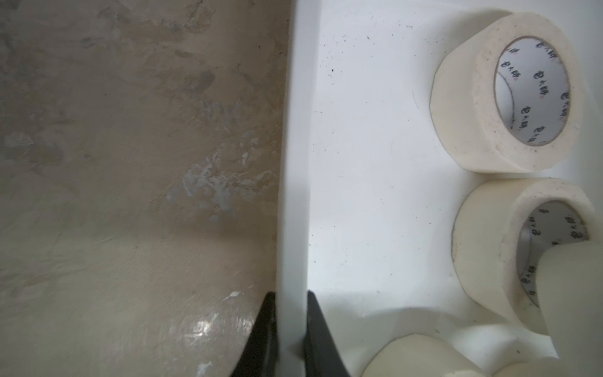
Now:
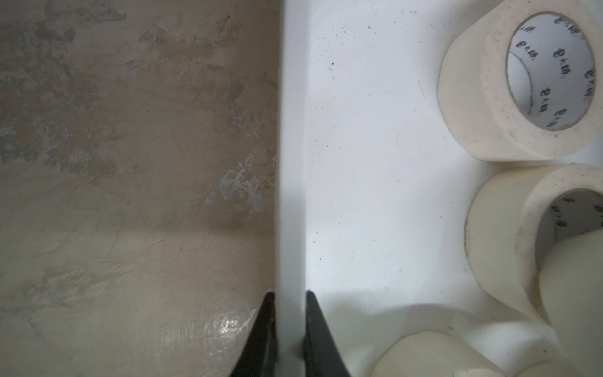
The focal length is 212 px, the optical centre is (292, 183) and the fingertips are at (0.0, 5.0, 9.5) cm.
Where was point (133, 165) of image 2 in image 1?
[83, 153]
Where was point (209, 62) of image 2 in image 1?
[178, 48]
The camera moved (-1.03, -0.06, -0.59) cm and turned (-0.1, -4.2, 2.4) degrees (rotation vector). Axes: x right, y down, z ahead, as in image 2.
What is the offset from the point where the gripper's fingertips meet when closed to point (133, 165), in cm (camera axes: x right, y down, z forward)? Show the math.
In image 1: (83, 153)
Lens distortion: small
With the camera's turn undone = (83, 153) rotated by (0.1, 4.2, -2.4) degrees = (111, 162)
Disparity in x = 111 − 133 = -22 px
Pixels from centre = 111 − 292 = -181 px
Depth = (focal length × move right − pixels from centre × move ahead) / disparity = (212 × (-1.03) − (-181) × (-0.59)) / (-22) = (-218.36 − 106.79) / (-22) = -325.15 / (-22) = 14.8 cm
Right of the camera = (x − centre x) × depth / focal length = (133 − 292) × 14.8 / 212 = -11.1 cm
Down from the camera = (y − centre y) × depth / focal length = (165 − 183) × 14.8 / 212 = -1.3 cm
From the fingertips = (right, down, depth) − fingertips = (-11.1, -1.3, 14.8) − (0.0, 5.0, 9.5) = (-11.1, -6.3, 5.3) cm
Would the fingertips close on that exact spot? no
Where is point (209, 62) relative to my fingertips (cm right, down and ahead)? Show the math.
In image 1: (178, 48)
Lens distortion: small
With the camera's turn undone = (178, 48) rotated by (0.1, 4.2, -2.4) degrees = (192, 57)
Disparity in x = 192 − 209 = -17 px
Pixels from centre = 192 − 292 = -100 px
Depth = (focal length × move right − pixels from centre × move ahead) / disparity = (212 × (-1.03) − (-100) × (-0.59)) / (-17) = (-218.36 − 59) / (-17) = -277.36 / (-17) = 16.3 cm
Right of the camera ≈ -6.4 cm
Down from the camera ≈ -8.7 cm
From the fingertips = (right, down, depth) − fingertips = (-6.4, -8.7, 16.3) − (0.0, 5.0, 9.5) = (-6.4, -13.7, 6.8) cm
Would the fingertips close on that exact spot? no
